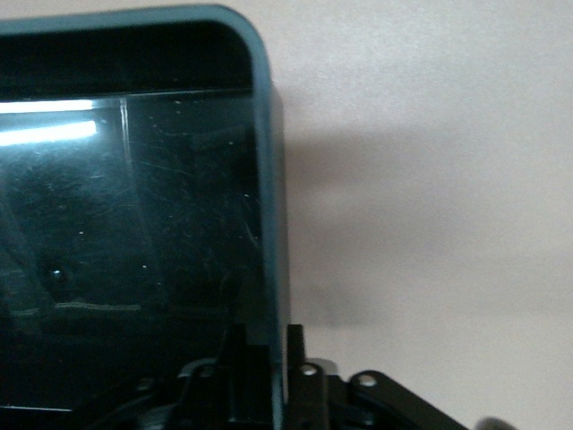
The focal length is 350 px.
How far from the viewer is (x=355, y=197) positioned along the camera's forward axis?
0.194 metres

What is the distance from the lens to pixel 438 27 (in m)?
0.167

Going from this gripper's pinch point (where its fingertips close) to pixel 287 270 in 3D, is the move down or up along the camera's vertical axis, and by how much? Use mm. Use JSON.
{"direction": "up", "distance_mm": 30}

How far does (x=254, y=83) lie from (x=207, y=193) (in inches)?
4.34

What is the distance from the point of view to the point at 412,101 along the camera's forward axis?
6.99 inches

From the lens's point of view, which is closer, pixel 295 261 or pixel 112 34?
pixel 112 34

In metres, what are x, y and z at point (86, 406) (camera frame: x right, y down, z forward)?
(-0.059, 0.055, 0.100)

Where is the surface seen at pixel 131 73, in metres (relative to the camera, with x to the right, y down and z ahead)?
(-0.063, -0.057, 0.136)

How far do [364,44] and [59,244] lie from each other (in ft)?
0.682

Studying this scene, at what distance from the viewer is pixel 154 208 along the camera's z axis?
0.196 m

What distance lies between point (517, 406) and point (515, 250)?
0.354 ft

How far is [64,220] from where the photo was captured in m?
0.203

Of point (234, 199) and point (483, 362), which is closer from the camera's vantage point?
point (234, 199)

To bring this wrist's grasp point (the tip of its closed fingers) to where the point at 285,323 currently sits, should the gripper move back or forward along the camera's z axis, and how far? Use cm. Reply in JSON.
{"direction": "back", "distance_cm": 2.3}

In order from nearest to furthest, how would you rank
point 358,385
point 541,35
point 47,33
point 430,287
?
point 47,33 → point 358,385 → point 541,35 → point 430,287

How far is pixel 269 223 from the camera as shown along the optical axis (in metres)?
0.106

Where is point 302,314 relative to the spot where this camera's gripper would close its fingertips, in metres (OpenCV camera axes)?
(0.019, 0.002, 0.055)

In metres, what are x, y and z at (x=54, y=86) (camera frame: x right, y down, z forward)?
(-0.111, -0.061, 0.162)

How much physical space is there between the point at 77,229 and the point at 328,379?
17.0 cm

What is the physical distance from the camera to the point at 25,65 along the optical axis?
0.120 metres

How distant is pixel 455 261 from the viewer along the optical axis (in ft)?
0.650

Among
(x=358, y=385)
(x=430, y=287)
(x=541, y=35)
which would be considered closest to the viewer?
(x=358, y=385)

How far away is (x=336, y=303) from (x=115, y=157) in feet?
0.503

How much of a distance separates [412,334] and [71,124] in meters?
0.232

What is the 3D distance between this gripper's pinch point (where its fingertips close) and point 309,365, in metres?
0.049

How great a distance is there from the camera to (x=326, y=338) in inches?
8.69

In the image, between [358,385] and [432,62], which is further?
[432,62]
